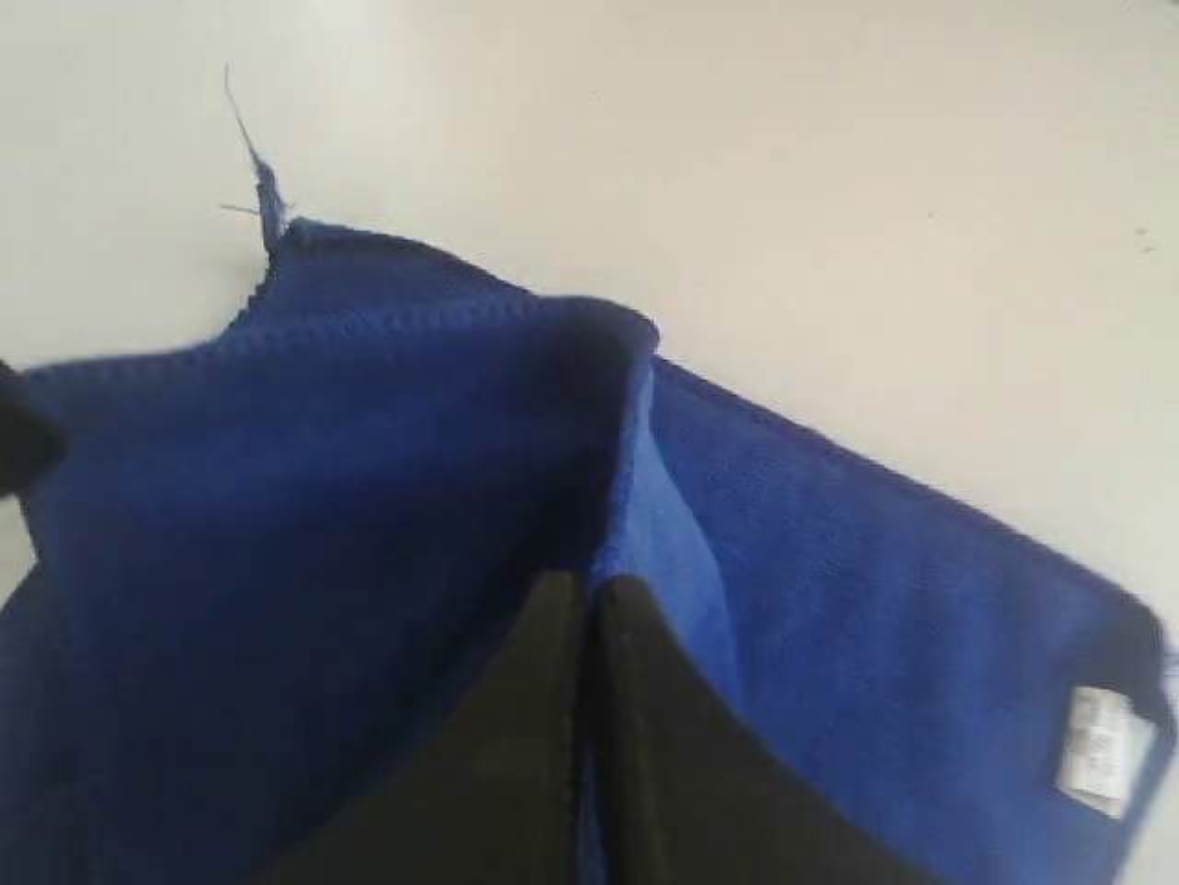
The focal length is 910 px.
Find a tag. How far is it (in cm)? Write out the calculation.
Position in the image: (1104, 745)
Edges: (1093, 808), (1116, 692)
Span in the image = √((1116 − 1093)² + (808 − 692)²) = 118 px
Actual span ≈ 2.9 cm
Depth = focal length × actual span / span in the image = 910 × 2.9 / 118 = 22.4 cm
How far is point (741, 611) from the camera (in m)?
0.243
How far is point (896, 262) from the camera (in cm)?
28.4
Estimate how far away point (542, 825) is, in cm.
6.5
